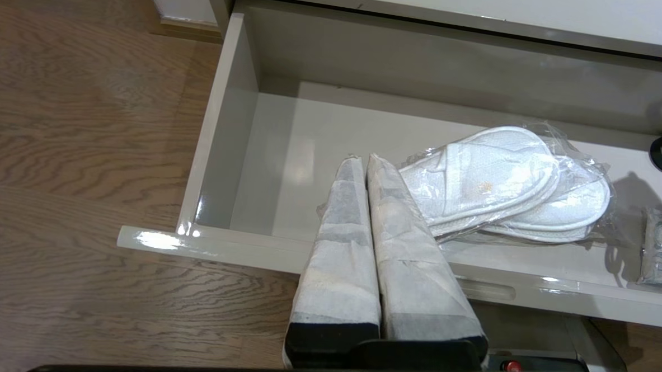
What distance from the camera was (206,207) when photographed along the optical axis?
0.435 metres

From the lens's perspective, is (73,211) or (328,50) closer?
(328,50)

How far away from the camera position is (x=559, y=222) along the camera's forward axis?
520 millimetres

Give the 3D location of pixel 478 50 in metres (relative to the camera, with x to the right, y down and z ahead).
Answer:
(0.184, -0.170, 0.450)

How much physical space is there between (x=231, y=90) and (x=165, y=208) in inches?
23.80

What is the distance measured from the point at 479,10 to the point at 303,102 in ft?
0.990

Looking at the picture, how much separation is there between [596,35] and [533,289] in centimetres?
28.7

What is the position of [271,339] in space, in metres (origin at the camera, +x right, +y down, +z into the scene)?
(-0.146, 0.376, 0.885)

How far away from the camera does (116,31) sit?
1.103 m

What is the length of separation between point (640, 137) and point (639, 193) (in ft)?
0.327

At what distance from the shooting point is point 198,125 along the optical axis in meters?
1.028

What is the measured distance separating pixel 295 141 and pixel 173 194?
0.532 meters

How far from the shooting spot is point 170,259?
0.920 metres

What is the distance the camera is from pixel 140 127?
1020mm

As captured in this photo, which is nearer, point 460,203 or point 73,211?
point 460,203

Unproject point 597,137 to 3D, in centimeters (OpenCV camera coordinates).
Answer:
(44.6, -8.1, 59.9)

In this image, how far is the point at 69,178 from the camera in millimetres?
971

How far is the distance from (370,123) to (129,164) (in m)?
0.728

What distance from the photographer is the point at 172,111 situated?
40.82 inches

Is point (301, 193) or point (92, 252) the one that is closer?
point (301, 193)

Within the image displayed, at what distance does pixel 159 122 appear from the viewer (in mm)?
1025
